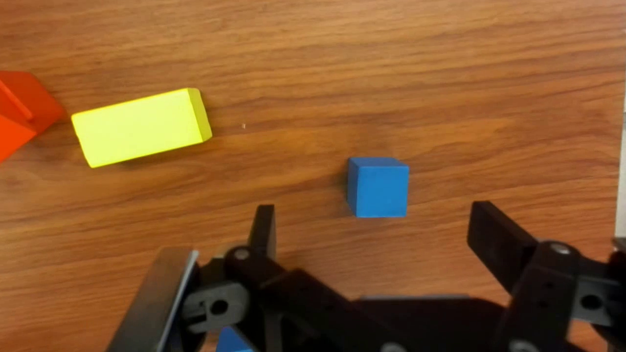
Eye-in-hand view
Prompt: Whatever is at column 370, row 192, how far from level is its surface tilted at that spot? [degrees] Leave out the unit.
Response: 2

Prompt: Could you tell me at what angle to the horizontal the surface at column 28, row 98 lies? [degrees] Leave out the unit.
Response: 88

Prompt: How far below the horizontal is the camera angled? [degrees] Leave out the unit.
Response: 76

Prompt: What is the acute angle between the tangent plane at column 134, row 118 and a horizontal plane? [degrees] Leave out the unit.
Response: 1

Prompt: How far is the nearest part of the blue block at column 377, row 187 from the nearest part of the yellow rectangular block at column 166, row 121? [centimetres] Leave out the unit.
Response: 7.9

